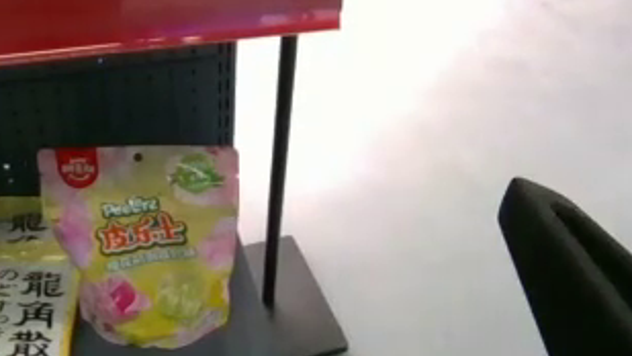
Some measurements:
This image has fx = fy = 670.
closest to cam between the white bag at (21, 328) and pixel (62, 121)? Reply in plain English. Between pixel (62, 121) and the white bag at (21, 328), the nearer to the camera turns out to be the white bag at (21, 328).
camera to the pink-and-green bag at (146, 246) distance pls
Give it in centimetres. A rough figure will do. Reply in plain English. The camera sees the pink-and-green bag at (146, 246) at a depth of 58cm.
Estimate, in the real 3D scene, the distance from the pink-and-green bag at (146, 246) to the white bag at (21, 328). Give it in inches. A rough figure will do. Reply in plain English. The white bag at (21, 328) lies at a distance from the pink-and-green bag at (146, 246) of about 6in.
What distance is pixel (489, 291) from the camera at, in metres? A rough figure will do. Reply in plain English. From the viewpoint of this photo, pixel (489, 291) is 1.46m away.
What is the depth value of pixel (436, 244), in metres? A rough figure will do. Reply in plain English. From the lens, pixel (436, 244) is about 1.55m away.
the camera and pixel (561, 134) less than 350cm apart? yes
